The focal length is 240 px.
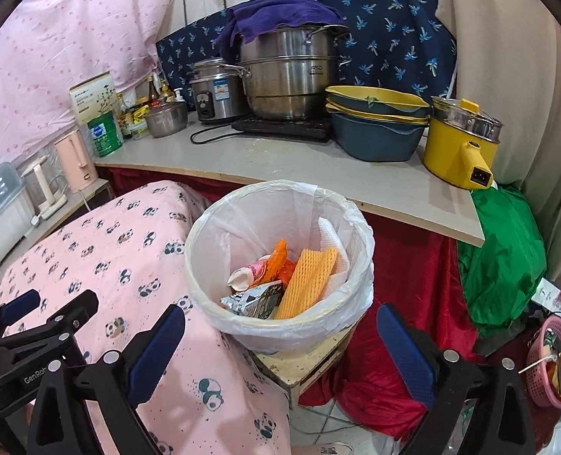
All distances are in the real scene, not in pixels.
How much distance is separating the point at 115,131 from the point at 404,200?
1090 mm

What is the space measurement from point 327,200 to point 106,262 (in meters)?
0.388

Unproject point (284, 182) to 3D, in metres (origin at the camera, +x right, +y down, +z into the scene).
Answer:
(0.006, -0.074, 0.385)

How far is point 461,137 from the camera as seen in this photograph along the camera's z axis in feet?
1.042

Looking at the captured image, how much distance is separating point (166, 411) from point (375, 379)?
67.1 cm

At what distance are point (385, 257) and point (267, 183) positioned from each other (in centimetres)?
30.5

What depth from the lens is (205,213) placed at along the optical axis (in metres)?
0.352

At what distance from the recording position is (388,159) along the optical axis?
451 mm

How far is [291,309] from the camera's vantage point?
0.302m

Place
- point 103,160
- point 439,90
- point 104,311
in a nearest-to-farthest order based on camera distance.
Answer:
point 104,311
point 439,90
point 103,160

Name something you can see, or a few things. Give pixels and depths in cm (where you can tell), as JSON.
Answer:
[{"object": "trash bin", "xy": [279, 328], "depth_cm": 21.4}, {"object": "tabletop", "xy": [279, 167], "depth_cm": 45.4}, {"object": "small pale block", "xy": [299, 370], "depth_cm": 39.8}, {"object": "white plastic bag", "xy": [218, 228], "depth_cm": 37.5}, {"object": "tall steel steamer pot", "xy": [287, 75], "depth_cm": 48.7}, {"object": "purple towel", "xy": [275, 16]}]

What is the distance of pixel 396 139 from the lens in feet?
1.325

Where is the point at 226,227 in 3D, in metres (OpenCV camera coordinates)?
(-0.090, 0.000, 0.388)

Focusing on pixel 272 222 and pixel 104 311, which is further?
pixel 272 222

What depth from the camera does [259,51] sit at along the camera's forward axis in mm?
462

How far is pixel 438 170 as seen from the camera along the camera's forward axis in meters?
0.402

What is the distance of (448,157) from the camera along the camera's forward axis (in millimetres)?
365

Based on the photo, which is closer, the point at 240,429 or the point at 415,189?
the point at 240,429
